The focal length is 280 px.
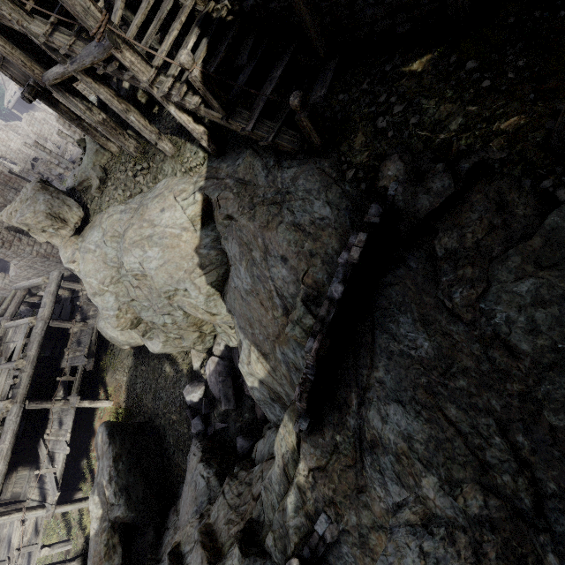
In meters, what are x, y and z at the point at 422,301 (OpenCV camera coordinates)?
(1.91, 0.26, 3.85)

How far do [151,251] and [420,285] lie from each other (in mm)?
7989

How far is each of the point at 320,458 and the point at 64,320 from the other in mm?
17595

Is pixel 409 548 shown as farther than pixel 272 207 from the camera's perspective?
No

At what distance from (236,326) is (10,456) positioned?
14.0 metres

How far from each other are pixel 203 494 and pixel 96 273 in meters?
8.58

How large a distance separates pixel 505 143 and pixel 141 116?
28.5 ft

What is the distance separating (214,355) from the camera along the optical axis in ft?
39.4

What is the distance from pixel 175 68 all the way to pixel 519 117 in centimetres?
626

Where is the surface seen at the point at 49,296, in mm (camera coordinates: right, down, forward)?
(-12879, 758, 15641)

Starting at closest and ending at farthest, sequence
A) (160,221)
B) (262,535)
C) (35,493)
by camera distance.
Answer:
(262,535)
(160,221)
(35,493)

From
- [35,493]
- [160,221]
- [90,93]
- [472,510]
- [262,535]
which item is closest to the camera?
[472,510]

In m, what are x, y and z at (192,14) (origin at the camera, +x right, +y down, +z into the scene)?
(-2.04, -6.04, 6.37)

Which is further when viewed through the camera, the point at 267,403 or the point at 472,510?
the point at 267,403

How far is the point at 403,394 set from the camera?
362cm

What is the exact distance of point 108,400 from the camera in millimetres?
16422

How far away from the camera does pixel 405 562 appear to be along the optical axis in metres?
3.09

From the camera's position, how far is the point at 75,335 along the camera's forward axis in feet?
56.9

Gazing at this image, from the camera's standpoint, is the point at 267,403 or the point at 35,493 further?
the point at 35,493

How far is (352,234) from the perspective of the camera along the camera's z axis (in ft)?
12.7

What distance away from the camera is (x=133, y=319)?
11.5 m

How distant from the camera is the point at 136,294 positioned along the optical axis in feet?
33.9

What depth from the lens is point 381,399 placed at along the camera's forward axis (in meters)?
3.74
